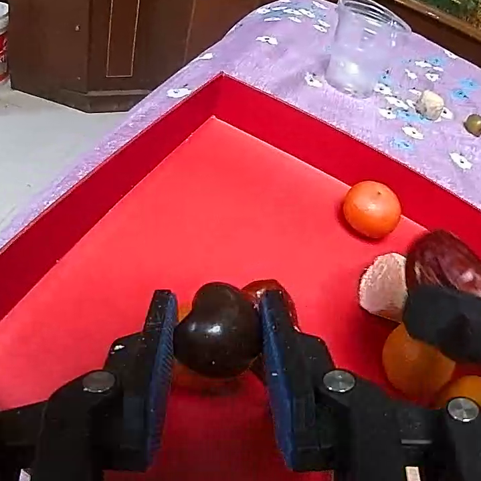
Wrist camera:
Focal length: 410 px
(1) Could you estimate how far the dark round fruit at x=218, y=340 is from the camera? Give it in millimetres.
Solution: 104 mm
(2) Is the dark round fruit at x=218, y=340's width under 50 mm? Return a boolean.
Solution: true
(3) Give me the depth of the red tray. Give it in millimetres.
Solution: 229 mm
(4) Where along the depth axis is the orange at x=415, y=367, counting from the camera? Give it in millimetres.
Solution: 145 mm
